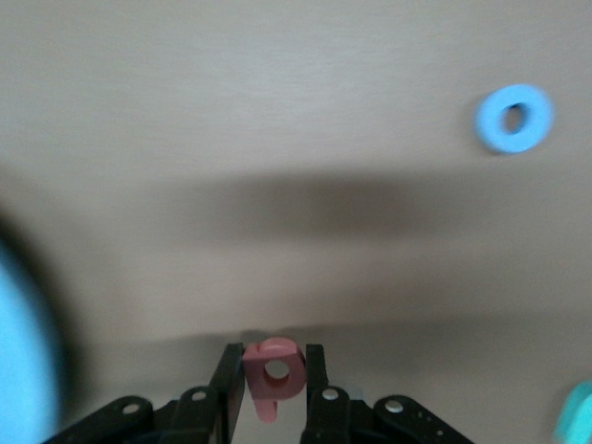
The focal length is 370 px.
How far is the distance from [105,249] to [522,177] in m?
0.185

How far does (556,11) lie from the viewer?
0.451 ft

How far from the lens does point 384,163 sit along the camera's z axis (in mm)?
154

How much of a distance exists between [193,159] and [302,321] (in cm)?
8.8

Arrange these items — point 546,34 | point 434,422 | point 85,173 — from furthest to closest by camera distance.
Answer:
point 85,173, point 546,34, point 434,422

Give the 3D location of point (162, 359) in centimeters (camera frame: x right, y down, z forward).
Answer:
(-6.6, 6.7, 18.1)

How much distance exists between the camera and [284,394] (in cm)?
15.0

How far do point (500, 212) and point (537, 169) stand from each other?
0.072 ft

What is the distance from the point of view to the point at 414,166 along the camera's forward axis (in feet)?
0.502

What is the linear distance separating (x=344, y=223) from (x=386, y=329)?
0.176ft

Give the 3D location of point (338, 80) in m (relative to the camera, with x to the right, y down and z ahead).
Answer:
(0.017, -0.057, 0.149)

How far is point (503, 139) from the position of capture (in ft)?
0.470

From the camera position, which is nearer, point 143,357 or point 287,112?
point 287,112

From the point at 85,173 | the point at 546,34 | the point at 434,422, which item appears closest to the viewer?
the point at 434,422

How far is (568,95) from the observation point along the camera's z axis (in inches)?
5.63

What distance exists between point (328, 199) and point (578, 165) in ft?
0.332

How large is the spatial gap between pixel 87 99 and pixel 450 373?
0.203m

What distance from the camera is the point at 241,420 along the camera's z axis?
7.28 inches

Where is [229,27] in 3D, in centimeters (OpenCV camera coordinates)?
(-2.7, -7.8, 14.8)

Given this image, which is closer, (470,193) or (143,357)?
(470,193)

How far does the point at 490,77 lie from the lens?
0.144 metres

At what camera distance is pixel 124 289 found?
0.174 metres
